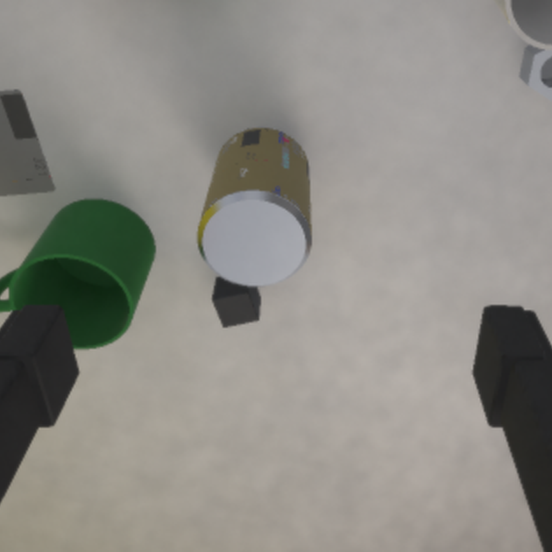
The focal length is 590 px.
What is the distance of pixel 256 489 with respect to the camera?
2.348 ft

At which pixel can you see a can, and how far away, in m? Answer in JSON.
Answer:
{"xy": [258, 209], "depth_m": 0.366}

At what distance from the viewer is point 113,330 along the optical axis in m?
0.485

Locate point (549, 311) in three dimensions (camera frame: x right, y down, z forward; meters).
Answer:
(0.258, 0.033, 0.549)

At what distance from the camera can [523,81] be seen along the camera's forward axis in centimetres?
41.9

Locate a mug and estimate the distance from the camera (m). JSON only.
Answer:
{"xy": [79, 283], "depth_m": 0.534}

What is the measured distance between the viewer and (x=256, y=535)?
0.769 metres

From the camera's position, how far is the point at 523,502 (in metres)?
0.723

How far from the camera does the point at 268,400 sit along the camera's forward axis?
62.8 cm

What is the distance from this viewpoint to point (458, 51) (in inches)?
16.05

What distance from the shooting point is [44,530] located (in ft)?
2.516
